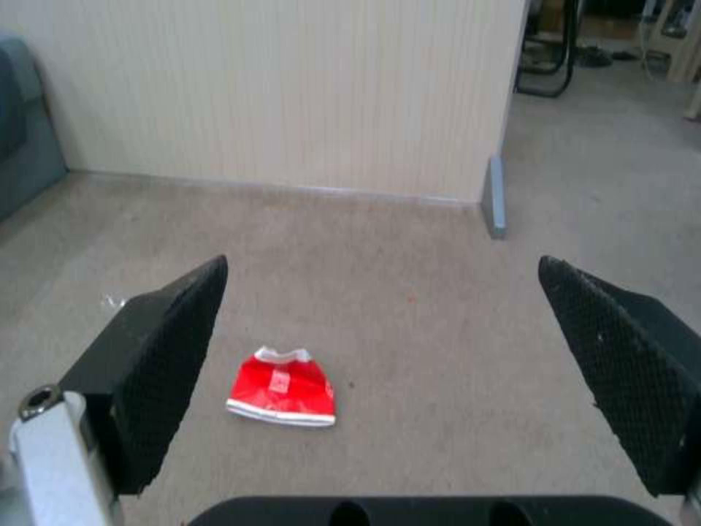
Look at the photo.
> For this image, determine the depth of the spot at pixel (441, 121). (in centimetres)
92.1
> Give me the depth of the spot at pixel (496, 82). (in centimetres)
86.3
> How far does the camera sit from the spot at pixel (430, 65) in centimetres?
86.0
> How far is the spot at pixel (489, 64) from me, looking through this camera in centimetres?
84.6
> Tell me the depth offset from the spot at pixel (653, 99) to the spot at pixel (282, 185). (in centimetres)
-77.9
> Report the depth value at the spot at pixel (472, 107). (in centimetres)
89.7
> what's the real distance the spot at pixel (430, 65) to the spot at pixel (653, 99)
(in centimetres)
168.7
